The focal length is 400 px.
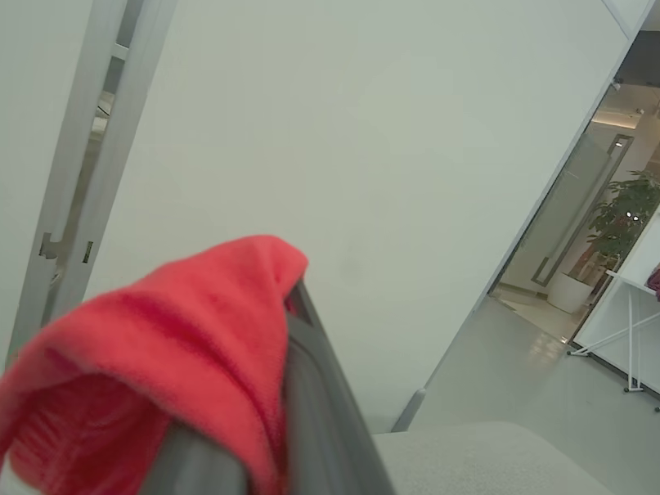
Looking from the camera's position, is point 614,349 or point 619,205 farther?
point 619,205

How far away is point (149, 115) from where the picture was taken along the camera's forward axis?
496mm

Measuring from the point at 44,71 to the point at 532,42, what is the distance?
2.875 ft

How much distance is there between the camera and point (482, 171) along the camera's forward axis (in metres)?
0.948

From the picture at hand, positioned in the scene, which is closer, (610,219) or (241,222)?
(241,222)

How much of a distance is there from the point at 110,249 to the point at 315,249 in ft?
1.201

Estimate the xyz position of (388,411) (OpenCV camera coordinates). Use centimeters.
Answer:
(15.8, 46.3, 119.7)

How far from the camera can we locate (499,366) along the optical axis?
2573 millimetres

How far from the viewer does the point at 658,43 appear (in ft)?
12.003

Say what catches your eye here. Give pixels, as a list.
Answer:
- red garment (156,348)

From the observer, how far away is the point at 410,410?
4.102 ft

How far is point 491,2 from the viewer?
74.1 cm

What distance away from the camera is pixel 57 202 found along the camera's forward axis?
47.6 cm

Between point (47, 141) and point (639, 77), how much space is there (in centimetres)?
467.9

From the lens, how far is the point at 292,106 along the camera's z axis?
61.0 centimetres

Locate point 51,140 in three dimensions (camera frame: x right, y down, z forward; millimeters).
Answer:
(-344, -134, 440)

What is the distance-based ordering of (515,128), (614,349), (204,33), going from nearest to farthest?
(204,33) < (515,128) < (614,349)

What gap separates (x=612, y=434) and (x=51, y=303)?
2794 millimetres
